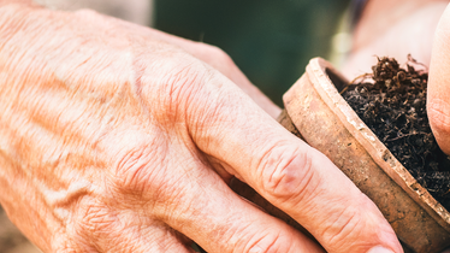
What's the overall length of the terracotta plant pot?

roughly 7 centimetres

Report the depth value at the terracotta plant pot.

roughly 29 centimetres

